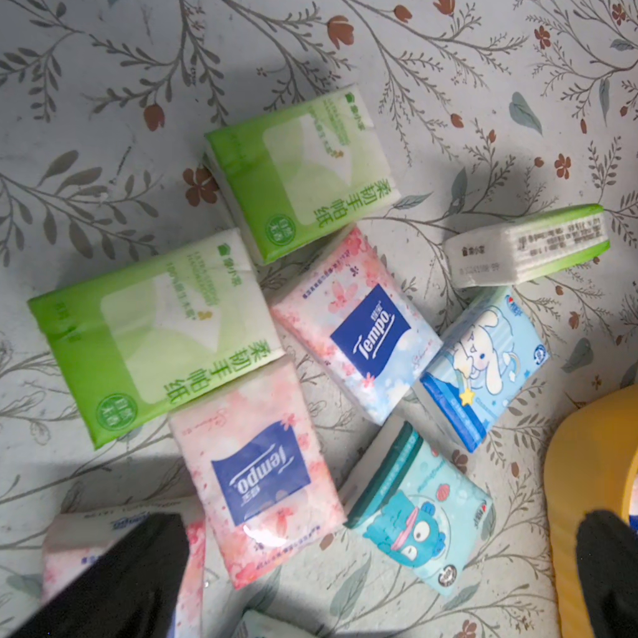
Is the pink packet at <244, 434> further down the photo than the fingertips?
No.
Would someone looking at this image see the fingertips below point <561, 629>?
No.
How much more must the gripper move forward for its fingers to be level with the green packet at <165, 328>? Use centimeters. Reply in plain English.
The fingertips would draw even with the green packet at <165, 328> after a forward move of 6.9 centimeters.
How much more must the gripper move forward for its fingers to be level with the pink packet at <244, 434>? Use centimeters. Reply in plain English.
The fingertips would draw even with the pink packet at <244, 434> after a forward move of 6.2 centimeters.
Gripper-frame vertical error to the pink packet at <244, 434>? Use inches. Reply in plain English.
The up/down move of the end effector in its own frame that lines it up with the pink packet at <244, 434> is 1.3 inches down.
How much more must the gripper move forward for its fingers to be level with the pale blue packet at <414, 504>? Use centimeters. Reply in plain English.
The fingertips would draw even with the pale blue packet at <414, 504> after a forward move of 7.5 centimeters.
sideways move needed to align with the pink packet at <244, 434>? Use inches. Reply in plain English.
The left/right gap between the gripper fingers and the pink packet at <244, 434> measures 2.0 inches left.
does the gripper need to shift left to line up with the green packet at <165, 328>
yes
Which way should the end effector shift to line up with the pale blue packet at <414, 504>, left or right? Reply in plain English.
To grasp the pale blue packet at <414, 504>, the jaws have to slide right.
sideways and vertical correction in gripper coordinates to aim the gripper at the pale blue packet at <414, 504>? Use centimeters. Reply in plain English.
Aligning the claw with the pale blue packet at <414, 504> in gripper coordinates takes 2.0 centimeters right and 8.7 centimeters down.
